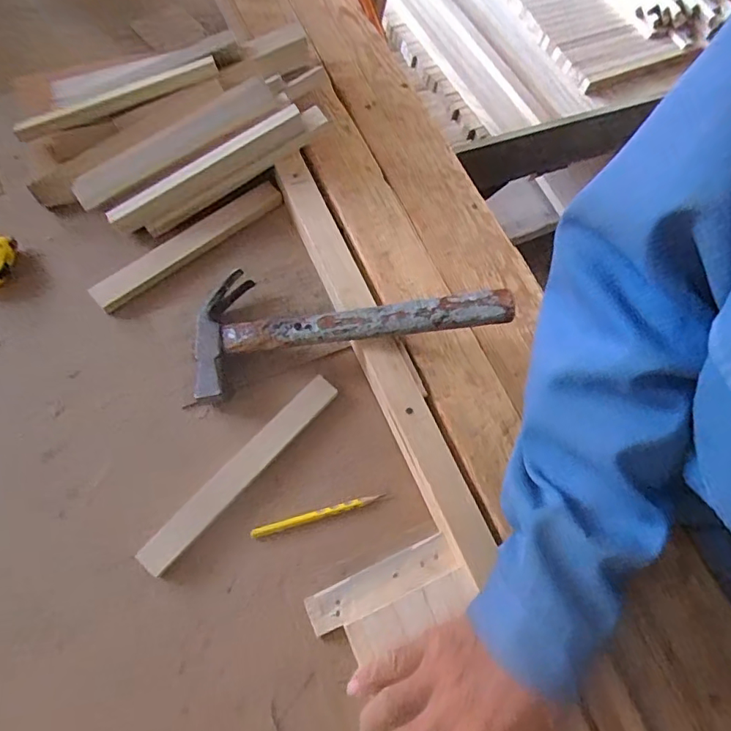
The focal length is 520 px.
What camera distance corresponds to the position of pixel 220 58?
56.2cm

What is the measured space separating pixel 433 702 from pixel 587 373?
249mm

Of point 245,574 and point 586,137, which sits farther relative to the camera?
point 586,137

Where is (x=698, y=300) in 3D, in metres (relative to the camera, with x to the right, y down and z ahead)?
(0.183, -0.036, 0.288)

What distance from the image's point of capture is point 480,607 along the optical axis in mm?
390

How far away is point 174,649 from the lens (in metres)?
0.415

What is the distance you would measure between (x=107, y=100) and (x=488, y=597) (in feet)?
1.791

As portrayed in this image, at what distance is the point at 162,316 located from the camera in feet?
1.648

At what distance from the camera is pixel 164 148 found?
1.610 feet

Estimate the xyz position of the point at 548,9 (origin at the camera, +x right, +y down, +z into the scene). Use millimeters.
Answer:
(421, -818, 1203)

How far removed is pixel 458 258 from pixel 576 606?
350 mm

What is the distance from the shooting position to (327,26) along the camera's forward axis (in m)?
0.652

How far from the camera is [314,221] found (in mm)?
541

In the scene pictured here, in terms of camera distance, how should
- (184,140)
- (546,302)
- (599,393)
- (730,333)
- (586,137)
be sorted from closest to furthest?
(730,333), (599,393), (546,302), (184,140), (586,137)

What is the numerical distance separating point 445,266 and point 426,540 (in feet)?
0.895

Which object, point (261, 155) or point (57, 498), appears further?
point (261, 155)

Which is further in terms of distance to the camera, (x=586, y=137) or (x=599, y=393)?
(x=586, y=137)

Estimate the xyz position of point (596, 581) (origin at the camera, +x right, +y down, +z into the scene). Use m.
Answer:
(0.146, 0.137, 0.332)

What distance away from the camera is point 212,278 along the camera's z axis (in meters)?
0.515

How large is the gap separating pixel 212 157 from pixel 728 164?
0.414 meters

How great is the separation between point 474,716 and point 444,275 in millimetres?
379

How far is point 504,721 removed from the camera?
0.344 meters

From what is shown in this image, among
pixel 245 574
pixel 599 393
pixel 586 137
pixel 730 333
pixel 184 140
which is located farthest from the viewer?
pixel 586 137
